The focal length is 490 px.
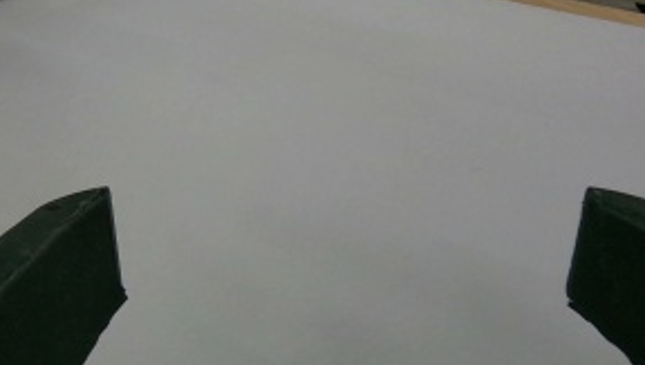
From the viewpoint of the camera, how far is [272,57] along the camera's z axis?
0.292m

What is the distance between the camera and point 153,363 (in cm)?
14.6

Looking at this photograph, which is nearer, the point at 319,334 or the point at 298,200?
the point at 319,334

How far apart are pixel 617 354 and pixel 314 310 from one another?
9.7cm

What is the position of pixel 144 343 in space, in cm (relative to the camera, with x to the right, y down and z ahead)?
(-5.6, 5.1, 15.1)

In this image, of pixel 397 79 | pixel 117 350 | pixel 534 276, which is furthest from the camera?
pixel 397 79

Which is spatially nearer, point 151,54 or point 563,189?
point 563,189

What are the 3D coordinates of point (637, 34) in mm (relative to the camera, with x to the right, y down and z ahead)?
(217, -102, 342)

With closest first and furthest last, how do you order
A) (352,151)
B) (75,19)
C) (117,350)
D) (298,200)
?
1. (117,350)
2. (298,200)
3. (352,151)
4. (75,19)

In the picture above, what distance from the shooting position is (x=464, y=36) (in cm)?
32.6

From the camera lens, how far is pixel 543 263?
0.185 meters

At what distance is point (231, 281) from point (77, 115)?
5.22 inches

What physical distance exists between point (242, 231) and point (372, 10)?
23.0cm

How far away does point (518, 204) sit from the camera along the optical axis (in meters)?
0.208

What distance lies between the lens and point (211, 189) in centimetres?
20.4

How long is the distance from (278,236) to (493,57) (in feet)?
0.646

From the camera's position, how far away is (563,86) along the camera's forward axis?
11.13 inches

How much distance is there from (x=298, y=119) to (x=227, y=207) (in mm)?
69

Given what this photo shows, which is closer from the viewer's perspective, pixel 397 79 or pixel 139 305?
pixel 139 305

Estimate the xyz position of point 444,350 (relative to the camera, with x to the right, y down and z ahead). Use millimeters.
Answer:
(38, 53, 156)

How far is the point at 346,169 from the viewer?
21.9 cm

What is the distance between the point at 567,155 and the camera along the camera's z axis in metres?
0.235

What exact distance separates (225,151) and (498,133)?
135 mm
